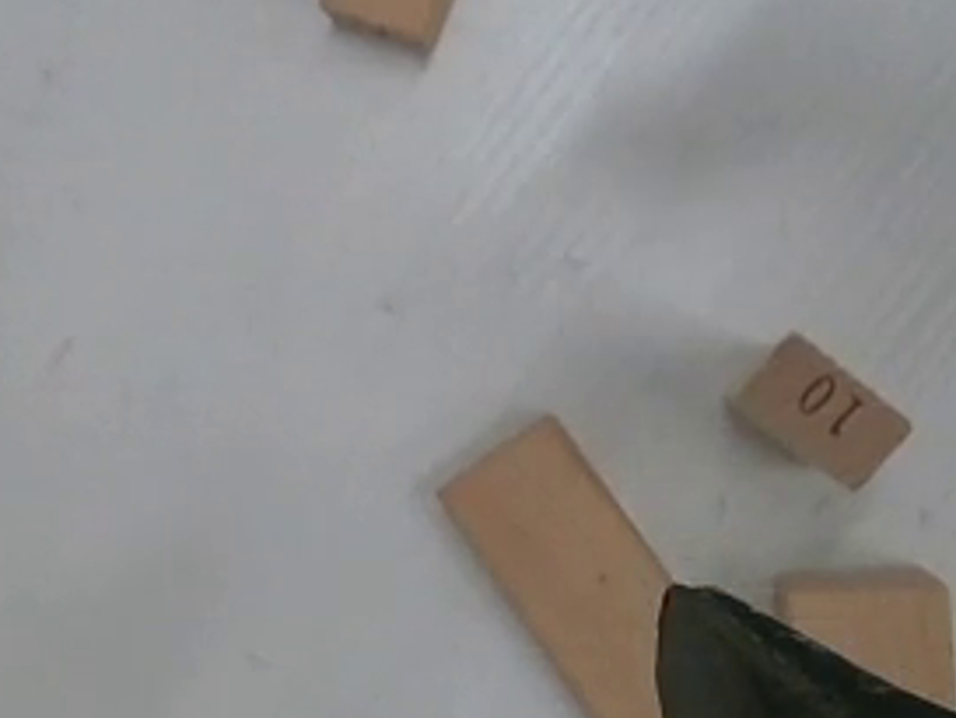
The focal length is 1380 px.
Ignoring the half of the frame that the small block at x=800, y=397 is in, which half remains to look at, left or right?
Left
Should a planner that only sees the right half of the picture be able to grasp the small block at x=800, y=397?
Yes
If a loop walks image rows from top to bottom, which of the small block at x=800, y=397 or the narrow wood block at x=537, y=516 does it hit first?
The small block
